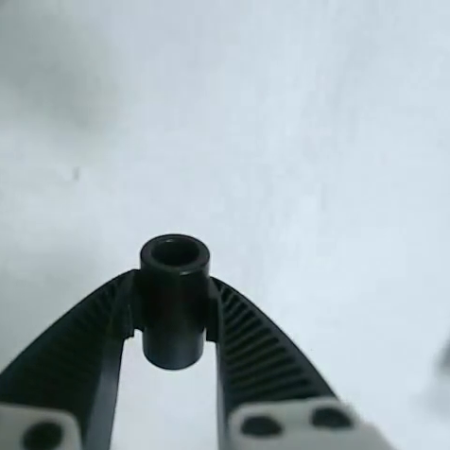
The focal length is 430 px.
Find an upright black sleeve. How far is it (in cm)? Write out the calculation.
Location: (174, 320)
Edge pixels: (173, 234), (182, 368)
Size in the image = √((182 − 173)² + (368 − 234)²) = 134 px
Real size ≈ 4.4 cm
Depth = focal length × real size / size in the image = 430 × 4.4 / 134 = 14.1 cm
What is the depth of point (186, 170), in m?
0.201
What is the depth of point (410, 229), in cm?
21.0
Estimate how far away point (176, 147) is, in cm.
19.7
